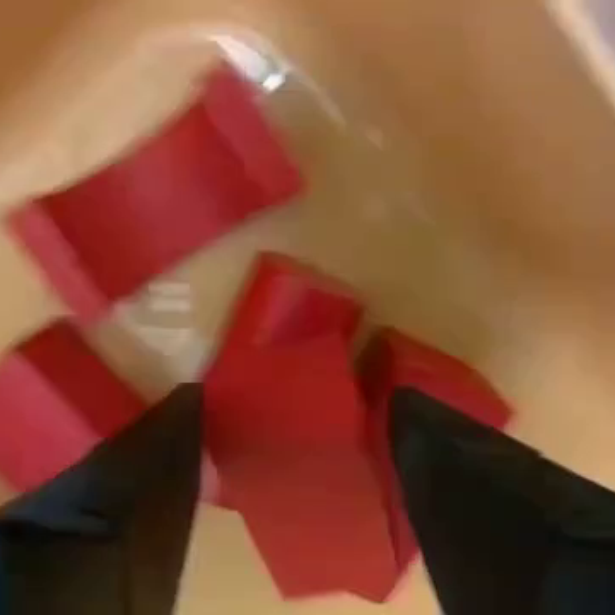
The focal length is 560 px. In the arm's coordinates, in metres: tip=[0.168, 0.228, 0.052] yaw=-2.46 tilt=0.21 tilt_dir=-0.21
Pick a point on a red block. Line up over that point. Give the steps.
Red block: pixel (294, 426)
Spot straight below the gripper: (300, 408)
Offset right in the image ≈ -0.001 m
Offset up in the image ≈ -0.002 m
Image right, in the arm's axes = (cos(yaw), sin(yaw)) = (cos(-2.46), sin(-2.46)) = (-0.777, -0.630)
Image up, in the arm's axes = (-sin(yaw), cos(yaw)) = (0.630, -0.777)
Move = offset right × image right + offset up × image up = -0.001 × (-0.777, -0.630) + (-0.002) × (0.630, -0.777) = (0.000, 0.002) m
New position = tip + move = (0.168, 0.228) + (0.000, 0.002) = (0.168, 0.230) m
Distance to move = √(0.000² + 0.002²) = 0.002 m
Lined up to begin with (within 0.02 m)? 0.002 < 0.02, so yes
